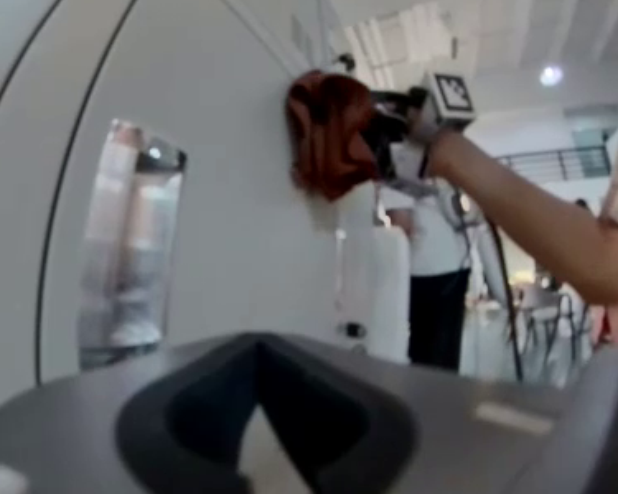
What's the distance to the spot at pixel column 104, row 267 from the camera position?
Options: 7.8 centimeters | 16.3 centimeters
7.8 centimeters

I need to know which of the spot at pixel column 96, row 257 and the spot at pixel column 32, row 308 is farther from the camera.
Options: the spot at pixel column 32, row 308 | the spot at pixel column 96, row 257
the spot at pixel column 96, row 257

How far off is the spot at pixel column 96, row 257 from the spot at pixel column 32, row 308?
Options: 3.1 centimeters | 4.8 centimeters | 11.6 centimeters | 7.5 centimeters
3.1 centimeters

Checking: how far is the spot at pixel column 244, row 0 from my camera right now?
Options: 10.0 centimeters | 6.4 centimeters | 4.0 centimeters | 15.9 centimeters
15.9 centimeters

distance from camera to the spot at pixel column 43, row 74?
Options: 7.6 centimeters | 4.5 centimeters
4.5 centimeters

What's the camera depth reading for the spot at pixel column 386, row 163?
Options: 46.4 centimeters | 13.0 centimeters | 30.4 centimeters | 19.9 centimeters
30.4 centimeters

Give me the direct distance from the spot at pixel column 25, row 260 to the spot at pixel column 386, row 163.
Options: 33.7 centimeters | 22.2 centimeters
33.7 centimeters

